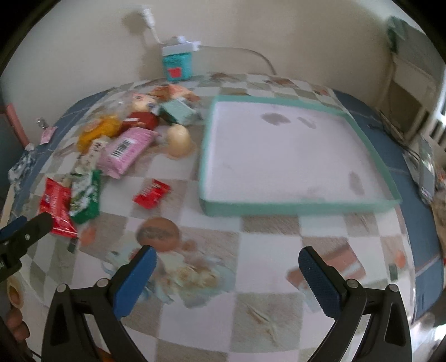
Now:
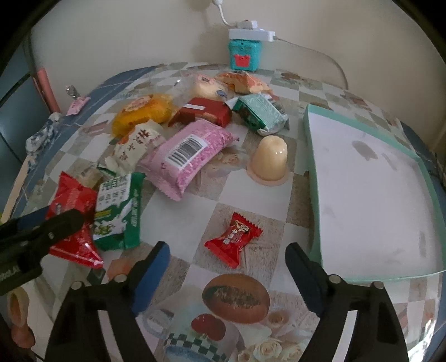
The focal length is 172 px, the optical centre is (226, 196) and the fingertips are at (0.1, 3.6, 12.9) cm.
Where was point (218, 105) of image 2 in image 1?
[146, 114]
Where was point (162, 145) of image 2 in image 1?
[108, 148]
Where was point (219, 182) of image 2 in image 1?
[146, 165]
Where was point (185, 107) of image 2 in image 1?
[125, 121]
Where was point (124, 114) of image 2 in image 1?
[85, 134]
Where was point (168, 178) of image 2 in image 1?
[112, 167]
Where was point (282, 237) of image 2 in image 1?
[186, 189]
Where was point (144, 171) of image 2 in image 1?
[99, 167]
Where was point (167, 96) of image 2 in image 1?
[113, 116]
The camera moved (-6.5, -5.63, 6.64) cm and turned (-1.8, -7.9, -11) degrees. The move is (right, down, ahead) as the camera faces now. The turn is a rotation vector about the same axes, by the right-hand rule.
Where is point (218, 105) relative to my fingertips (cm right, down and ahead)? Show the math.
In image 1: (146, 114)
Lens distortion: too large to triangulate
Depth ≈ 20.9 cm
Right of the camera ≈ -1.0 cm
Down from the camera ≈ -12.3 cm
From the fingertips = (right, down, depth) - fingertips = (-1.0, -12.3, 20.9) - (0.1, 3.6, 12.9) = (-1.1, -15.9, 8.0) cm
Between the fingers? no
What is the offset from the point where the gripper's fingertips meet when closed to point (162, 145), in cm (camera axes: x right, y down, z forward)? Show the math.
In image 1: (108, 148)
Lens distortion: too large to triangulate
Depth ≈ 14.9 cm
Right of the camera ≈ -6.0 cm
Down from the camera ≈ -4.8 cm
From the fingertips = (right, down, depth) - fingertips = (-6.0, -4.8, 14.9) - (0.1, 3.6, 12.9) = (-6.1, -8.4, 2.0) cm
Between the fingers? no
